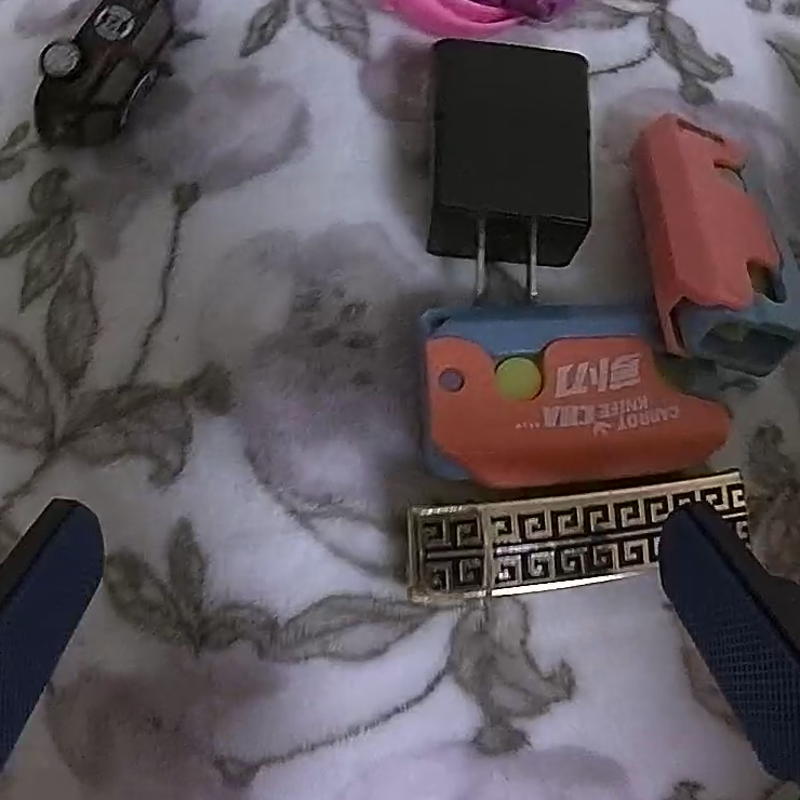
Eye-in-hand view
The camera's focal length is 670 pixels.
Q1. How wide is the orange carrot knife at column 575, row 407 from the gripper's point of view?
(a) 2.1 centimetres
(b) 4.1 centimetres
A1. b

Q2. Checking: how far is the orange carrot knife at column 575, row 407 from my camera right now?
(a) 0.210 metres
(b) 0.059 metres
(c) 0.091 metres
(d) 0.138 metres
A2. d

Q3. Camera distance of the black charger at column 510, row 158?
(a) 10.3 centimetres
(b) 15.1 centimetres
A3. b

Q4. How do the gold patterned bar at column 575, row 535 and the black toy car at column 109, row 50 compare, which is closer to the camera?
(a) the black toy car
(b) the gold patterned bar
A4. b

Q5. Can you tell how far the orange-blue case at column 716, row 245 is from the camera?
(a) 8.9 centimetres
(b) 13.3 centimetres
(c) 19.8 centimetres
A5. b

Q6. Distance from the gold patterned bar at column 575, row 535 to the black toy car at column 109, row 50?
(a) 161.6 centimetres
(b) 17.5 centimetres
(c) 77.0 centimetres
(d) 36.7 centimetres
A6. b

